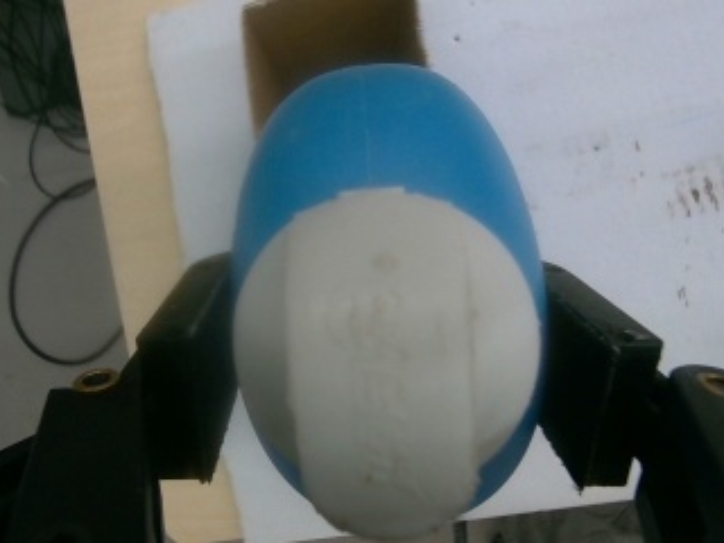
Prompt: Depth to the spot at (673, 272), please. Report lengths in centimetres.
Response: 42 centimetres

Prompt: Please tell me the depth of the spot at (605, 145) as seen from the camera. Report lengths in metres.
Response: 0.42 metres

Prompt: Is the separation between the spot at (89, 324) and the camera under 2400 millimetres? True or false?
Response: true

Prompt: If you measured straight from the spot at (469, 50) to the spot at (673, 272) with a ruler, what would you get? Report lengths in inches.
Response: 10 inches

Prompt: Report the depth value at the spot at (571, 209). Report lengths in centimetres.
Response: 42 centimetres

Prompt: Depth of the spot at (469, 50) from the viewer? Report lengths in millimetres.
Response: 427 millimetres

